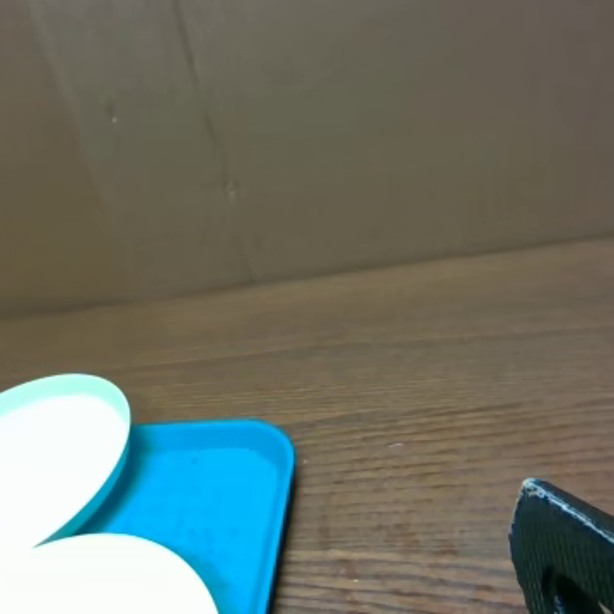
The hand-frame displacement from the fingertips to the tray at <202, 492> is 0.029 m left, 0.193 m down and 0.209 m forward.
